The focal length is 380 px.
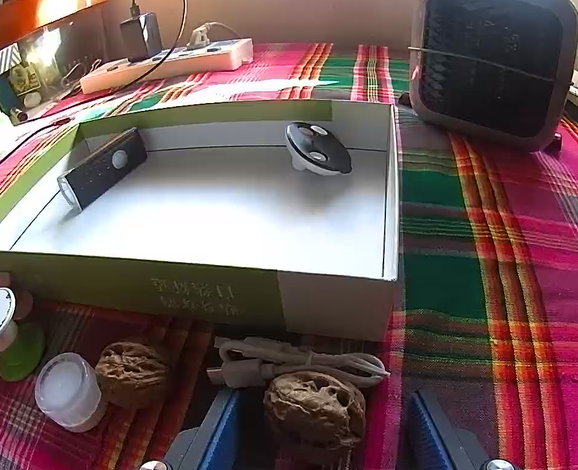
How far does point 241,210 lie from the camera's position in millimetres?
202

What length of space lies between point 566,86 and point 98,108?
47.0 cm

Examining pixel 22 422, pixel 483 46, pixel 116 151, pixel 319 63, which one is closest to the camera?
pixel 22 422

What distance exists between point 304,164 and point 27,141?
384 mm

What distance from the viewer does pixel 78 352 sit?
0.474 feet

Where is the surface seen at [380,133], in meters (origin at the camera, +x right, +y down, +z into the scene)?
(0.056, -0.066, 0.228)

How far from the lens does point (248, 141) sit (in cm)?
25.3

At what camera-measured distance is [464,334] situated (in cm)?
13.3

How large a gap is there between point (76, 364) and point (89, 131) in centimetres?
21.6

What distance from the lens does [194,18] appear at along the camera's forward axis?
1.883ft

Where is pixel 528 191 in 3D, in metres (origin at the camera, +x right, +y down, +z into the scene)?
(0.151, -0.034, 0.204)

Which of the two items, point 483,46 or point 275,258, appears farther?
point 483,46

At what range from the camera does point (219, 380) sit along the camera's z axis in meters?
0.13

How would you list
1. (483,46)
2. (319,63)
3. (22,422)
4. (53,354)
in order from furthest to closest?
1. (319,63)
2. (483,46)
3. (53,354)
4. (22,422)

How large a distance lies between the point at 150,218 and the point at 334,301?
13.0 centimetres

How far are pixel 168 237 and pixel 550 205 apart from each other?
0.23 m

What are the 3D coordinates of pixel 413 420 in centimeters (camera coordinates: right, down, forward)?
(3.9, 5.7, 10.2)

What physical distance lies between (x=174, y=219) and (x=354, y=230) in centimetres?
9.9

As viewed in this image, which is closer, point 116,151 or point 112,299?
point 112,299

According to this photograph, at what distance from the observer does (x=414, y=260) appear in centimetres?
16.6

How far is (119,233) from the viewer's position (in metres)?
0.20

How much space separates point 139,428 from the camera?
0.12 m

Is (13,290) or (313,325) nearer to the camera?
(313,325)
